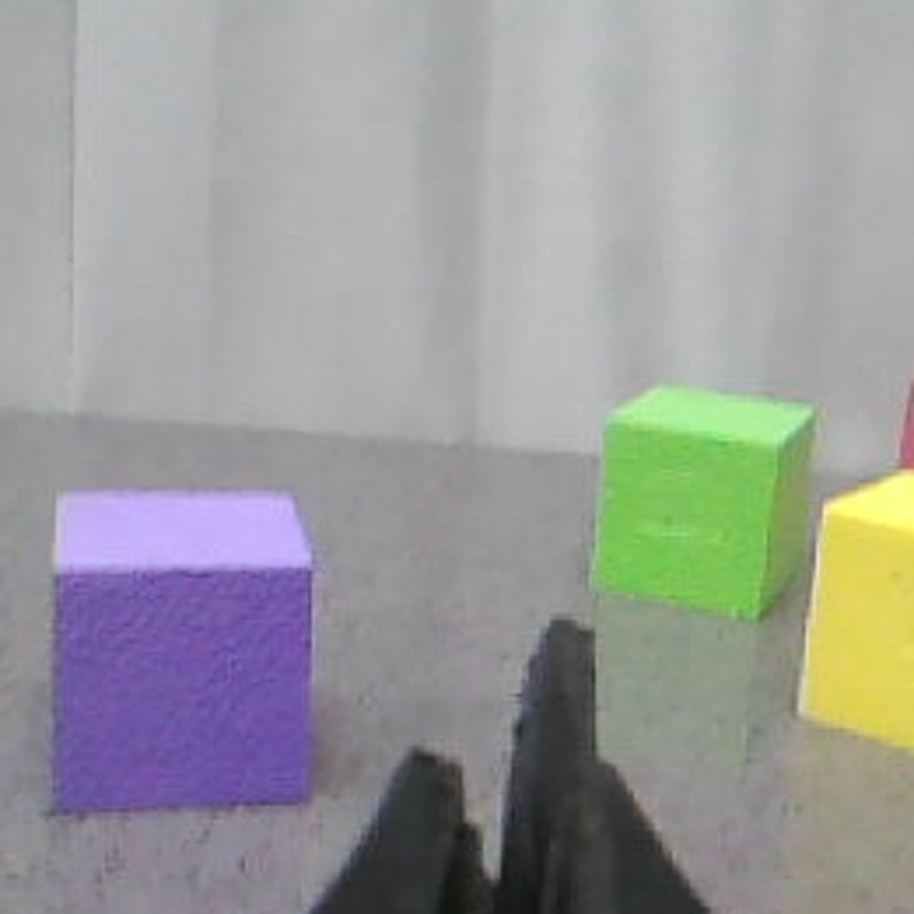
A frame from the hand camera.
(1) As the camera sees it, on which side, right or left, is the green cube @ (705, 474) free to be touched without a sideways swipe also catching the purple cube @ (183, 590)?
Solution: right
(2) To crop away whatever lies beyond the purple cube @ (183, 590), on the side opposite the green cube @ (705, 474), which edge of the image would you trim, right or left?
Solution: left
